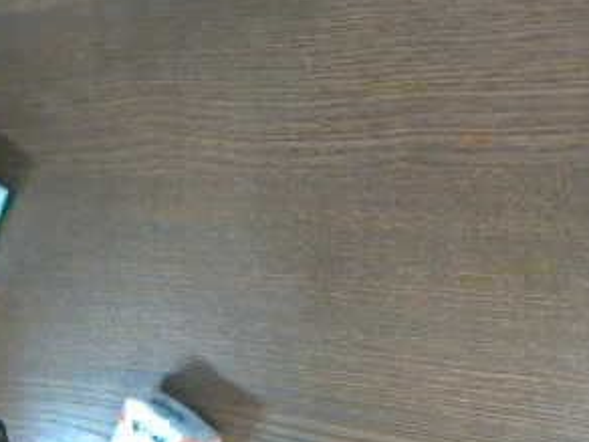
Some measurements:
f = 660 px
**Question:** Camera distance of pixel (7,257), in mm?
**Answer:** about 436 mm

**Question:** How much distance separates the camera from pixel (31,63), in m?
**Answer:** about 0.425 m

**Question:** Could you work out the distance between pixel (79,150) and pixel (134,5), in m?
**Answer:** about 0.094 m

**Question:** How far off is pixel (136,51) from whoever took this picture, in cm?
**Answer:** about 39.1 cm

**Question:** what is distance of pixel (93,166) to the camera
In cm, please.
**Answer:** about 40.5 cm

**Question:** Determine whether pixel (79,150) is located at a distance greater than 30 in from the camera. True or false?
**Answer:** false

